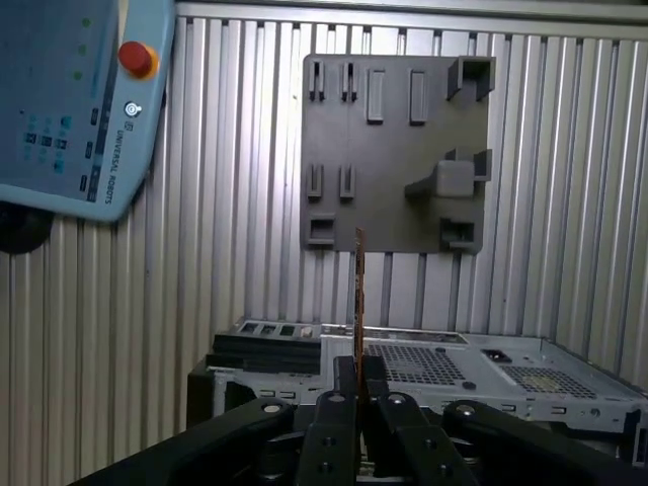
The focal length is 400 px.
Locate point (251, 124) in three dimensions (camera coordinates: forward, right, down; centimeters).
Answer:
(45.1, -8.2, -13.9)

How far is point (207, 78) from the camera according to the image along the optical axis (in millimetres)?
449

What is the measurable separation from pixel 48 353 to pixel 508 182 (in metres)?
0.58

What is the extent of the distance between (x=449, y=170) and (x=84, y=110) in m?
0.38

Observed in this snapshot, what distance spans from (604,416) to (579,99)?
33.8 centimetres

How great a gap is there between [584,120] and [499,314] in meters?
0.24

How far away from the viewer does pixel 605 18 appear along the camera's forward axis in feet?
1.45

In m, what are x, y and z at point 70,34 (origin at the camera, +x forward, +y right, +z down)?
(0.417, -0.268, -0.224)

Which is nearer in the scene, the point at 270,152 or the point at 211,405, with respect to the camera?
the point at 211,405

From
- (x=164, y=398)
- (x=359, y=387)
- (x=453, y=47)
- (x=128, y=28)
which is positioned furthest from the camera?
(x=164, y=398)

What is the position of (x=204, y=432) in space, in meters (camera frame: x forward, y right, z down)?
(0.098, -0.030, 0.046)

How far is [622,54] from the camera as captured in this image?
1.448ft

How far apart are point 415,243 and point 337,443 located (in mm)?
378

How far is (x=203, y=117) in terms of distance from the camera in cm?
45.3

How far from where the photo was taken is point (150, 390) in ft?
1.54

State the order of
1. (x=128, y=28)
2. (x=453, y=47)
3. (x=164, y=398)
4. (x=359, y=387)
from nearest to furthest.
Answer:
1. (x=359, y=387)
2. (x=128, y=28)
3. (x=453, y=47)
4. (x=164, y=398)

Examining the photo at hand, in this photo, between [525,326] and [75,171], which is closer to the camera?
[75,171]

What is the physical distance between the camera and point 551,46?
442 mm

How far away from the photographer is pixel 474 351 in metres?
0.39

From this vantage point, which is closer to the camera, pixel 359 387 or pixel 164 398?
pixel 359 387

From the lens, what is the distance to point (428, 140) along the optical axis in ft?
1.45

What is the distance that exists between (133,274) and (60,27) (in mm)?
273

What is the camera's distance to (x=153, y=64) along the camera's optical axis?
0.41 m
